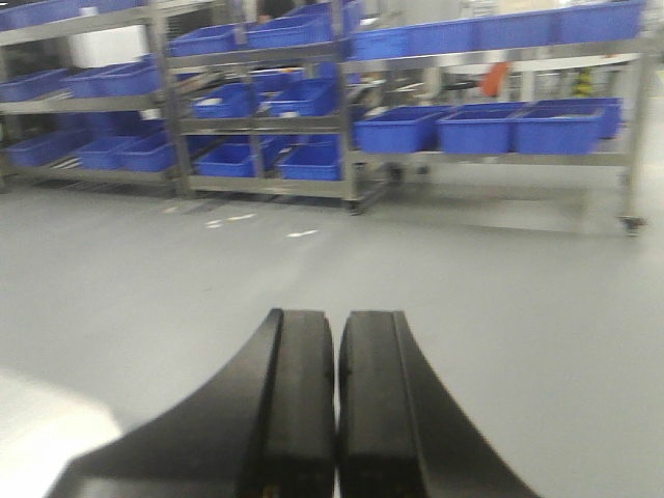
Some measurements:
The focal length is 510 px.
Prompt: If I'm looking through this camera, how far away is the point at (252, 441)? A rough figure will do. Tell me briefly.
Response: Along the camera's viewing axis, the point at (252, 441) is 7cm out.

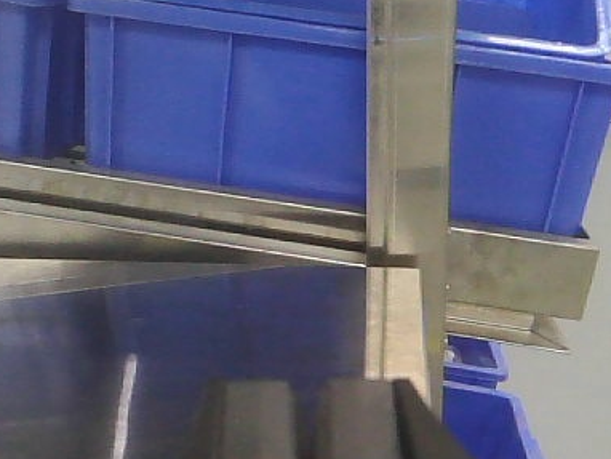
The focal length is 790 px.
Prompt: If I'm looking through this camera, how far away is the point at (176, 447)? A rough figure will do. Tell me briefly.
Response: Along the camera's viewing axis, the point at (176, 447) is 39cm out.

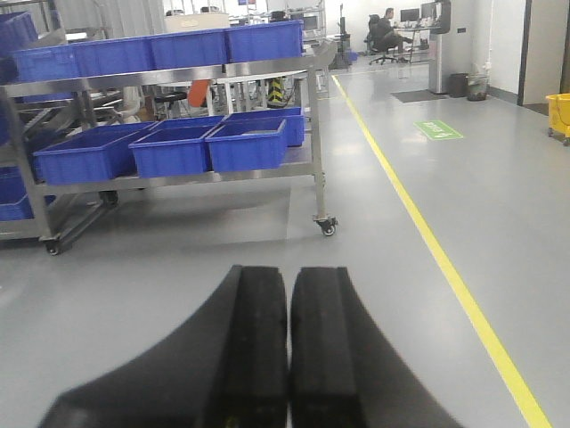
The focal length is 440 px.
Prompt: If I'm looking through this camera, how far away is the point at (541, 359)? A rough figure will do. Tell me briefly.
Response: Along the camera's viewing axis, the point at (541, 359) is 131cm out.

